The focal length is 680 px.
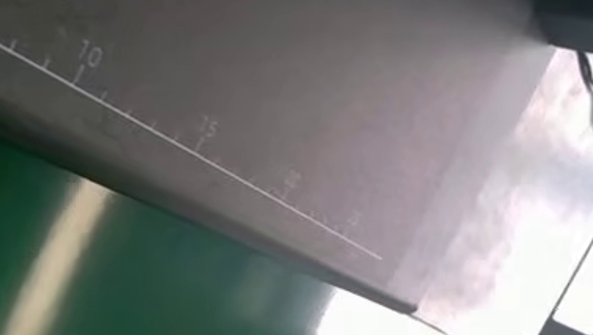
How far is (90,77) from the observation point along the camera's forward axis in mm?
165

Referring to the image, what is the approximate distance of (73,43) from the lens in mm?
158

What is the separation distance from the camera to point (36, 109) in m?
0.15

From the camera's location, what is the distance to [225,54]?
0.20 m

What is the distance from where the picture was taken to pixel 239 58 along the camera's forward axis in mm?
206

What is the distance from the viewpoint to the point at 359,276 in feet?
1.01

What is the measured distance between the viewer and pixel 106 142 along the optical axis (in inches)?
6.87

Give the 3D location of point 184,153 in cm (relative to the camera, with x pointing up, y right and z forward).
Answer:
(0.4, -3.3, 19.9)

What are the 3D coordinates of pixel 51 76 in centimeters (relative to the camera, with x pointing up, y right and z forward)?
(2.2, -5.8, 15.6)

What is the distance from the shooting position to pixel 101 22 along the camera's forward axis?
16.3cm

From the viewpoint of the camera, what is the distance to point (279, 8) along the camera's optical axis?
0.695 ft
